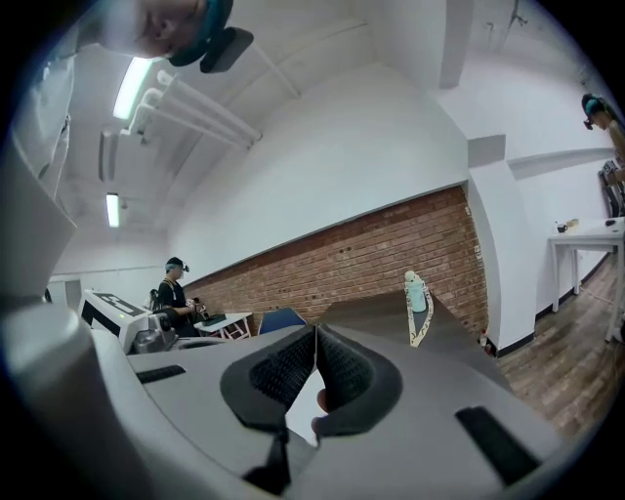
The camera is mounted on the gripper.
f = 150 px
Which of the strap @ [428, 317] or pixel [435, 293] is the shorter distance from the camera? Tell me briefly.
Depth-wise, of the strap @ [428, 317] and pixel [435, 293], the nearer is the strap @ [428, 317].
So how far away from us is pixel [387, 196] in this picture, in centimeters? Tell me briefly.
The distance between the lens and pixel [387, 196] is 109.0 centimeters.
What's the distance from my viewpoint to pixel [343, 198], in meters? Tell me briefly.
Pixel [343, 198] is at a depth of 1.244 meters.
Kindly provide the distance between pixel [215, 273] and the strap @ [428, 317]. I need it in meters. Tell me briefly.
The real-world distance between pixel [215, 273] and the strap @ [428, 317] is approximately 2.981 meters.
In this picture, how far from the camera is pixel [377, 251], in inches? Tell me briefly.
In camera coordinates, pixel [377, 251] has a depth of 50.2 inches.
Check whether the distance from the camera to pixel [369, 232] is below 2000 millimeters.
Yes
